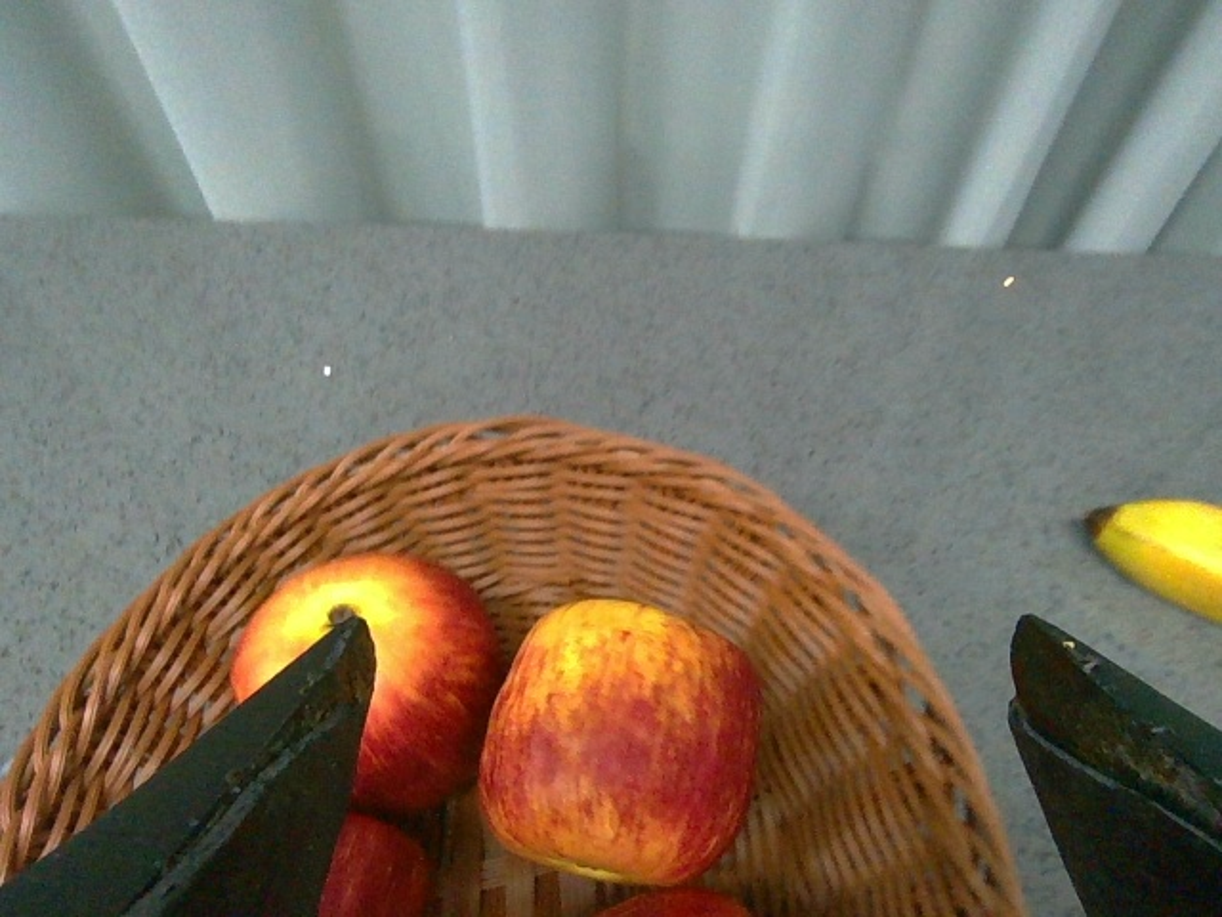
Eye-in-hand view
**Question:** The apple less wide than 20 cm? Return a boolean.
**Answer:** True

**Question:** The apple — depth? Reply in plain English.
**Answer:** That's 17.5 cm.

